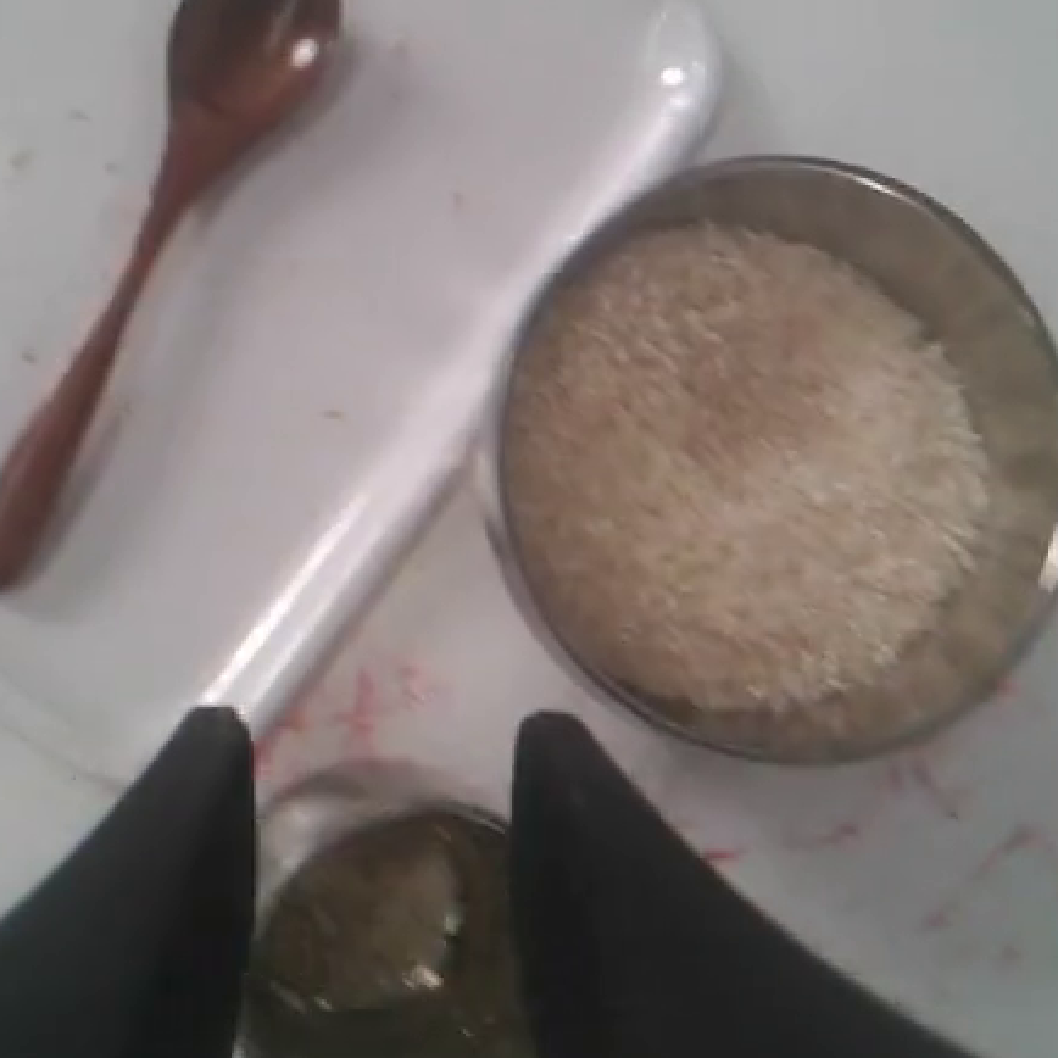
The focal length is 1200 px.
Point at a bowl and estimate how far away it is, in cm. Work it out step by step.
Pixel: (839, 208)
Edges: (693, 742), (882, 175)
Apparent size = sqrt((882 - 693)^2 + (742 - 175)^2) = 598 px
Physical size ≈ 14.0 cm
Distance = focal length * physical size / apparent size = 1200 * 14.0 / 598 = 28.1 cm
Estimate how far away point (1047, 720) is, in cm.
35.1
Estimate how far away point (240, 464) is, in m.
0.32
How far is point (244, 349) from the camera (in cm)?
32.6
